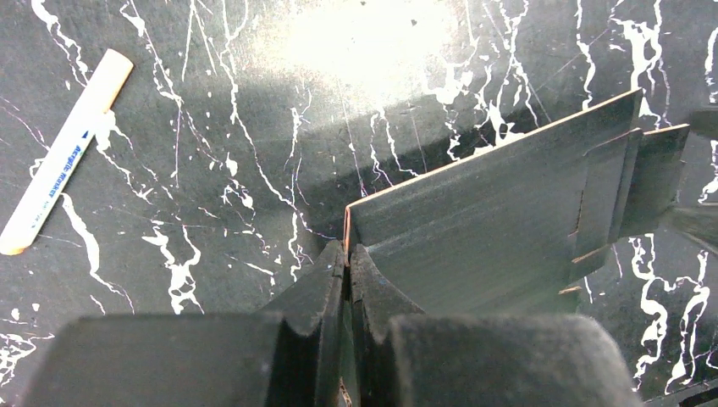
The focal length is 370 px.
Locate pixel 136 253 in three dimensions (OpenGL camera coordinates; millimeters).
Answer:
(-127, -27, -214)

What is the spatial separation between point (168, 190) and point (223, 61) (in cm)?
7.8

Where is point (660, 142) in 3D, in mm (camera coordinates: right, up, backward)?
(161, 34, -189)

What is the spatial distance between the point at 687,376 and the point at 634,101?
30.9 centimetres

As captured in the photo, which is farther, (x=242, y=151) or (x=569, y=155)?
(x=242, y=151)

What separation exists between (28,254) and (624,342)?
0.43 m

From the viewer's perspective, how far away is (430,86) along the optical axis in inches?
8.41

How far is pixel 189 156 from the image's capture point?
20.3cm

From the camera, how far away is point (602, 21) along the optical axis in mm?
219

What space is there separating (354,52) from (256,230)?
0.12 metres

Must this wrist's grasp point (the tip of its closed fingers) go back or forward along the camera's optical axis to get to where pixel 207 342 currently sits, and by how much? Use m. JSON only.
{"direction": "back", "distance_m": 0.118}

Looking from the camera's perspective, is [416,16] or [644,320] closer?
[416,16]

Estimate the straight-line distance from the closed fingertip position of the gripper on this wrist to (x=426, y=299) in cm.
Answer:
6.8

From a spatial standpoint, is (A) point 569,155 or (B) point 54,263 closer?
(A) point 569,155

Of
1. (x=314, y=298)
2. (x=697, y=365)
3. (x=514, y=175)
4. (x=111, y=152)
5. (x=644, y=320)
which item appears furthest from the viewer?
(x=697, y=365)

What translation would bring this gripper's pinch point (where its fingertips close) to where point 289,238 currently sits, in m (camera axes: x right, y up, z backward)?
(-0.036, -0.002, -0.078)

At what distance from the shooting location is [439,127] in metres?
0.22

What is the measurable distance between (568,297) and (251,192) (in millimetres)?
213

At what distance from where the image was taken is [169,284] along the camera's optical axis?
22.3 centimetres

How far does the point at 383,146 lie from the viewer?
8.65 inches

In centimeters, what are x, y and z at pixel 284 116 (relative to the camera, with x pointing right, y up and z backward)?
(-3.8, 5.1, -20.5)

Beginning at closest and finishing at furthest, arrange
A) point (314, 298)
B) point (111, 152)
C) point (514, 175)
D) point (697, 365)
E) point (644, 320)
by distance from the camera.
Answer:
1. point (314, 298)
2. point (514, 175)
3. point (111, 152)
4. point (644, 320)
5. point (697, 365)

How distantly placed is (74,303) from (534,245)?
0.27 meters

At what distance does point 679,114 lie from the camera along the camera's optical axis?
247mm

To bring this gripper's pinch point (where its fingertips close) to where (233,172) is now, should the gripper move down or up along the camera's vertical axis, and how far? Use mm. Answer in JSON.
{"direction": "up", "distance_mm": 37}

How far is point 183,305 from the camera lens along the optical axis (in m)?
0.23

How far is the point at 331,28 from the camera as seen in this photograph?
0.20m
